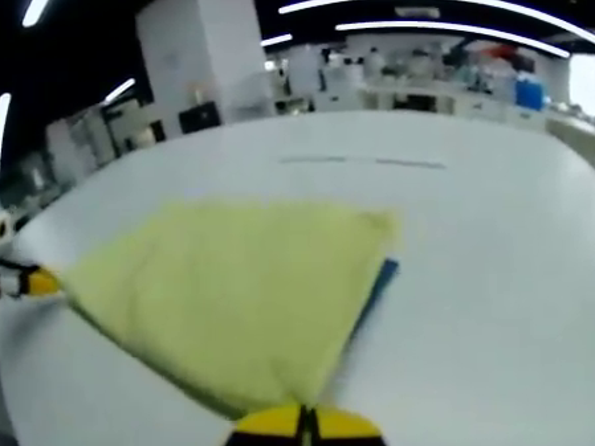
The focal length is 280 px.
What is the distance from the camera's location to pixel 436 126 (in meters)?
0.667

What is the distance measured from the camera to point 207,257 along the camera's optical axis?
10.38 inches

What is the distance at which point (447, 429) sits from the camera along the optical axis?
9.6cm

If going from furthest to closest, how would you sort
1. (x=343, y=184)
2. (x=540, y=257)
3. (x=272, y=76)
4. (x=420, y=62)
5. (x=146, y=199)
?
(x=420, y=62) → (x=272, y=76) → (x=146, y=199) → (x=343, y=184) → (x=540, y=257)

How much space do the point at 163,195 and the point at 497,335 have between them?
0.552 meters

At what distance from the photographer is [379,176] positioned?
38.2 cm

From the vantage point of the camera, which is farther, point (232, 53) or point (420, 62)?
point (420, 62)

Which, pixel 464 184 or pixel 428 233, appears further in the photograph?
pixel 464 184

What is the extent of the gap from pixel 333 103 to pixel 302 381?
2423mm

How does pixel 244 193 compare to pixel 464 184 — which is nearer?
pixel 464 184

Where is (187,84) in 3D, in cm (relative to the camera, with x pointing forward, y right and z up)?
(246.9, -110.6, 148.6)

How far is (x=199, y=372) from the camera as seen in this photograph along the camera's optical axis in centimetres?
14.9

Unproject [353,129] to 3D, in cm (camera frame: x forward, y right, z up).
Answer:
(69.5, 14.2, 25.1)

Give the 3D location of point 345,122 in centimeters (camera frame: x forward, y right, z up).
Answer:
(79.3, 13.9, 30.7)

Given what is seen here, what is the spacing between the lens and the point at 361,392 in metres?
0.128

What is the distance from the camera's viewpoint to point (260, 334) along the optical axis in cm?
16.9

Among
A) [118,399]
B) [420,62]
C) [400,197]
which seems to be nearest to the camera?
[118,399]

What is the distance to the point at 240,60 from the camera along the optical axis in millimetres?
2627

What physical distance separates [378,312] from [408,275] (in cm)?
4.6

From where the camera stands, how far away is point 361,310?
0.170m

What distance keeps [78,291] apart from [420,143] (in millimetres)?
627

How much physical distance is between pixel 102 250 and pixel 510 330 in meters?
0.482

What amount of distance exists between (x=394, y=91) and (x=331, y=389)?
253.5 cm
